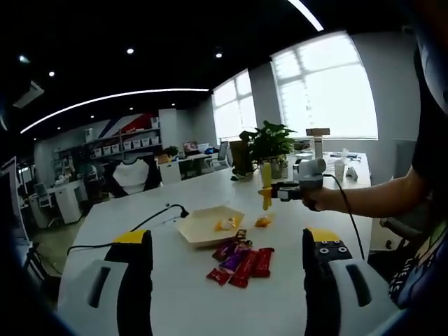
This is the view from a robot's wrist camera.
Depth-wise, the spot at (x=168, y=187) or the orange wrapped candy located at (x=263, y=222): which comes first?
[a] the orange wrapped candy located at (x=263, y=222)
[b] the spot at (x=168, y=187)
a
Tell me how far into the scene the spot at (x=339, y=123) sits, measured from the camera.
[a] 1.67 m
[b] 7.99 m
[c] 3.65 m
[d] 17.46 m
a
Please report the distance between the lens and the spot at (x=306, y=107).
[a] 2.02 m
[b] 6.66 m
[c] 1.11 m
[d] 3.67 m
a
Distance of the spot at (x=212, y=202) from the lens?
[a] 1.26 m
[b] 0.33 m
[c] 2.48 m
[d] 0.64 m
d
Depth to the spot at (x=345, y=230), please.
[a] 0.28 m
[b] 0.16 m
a
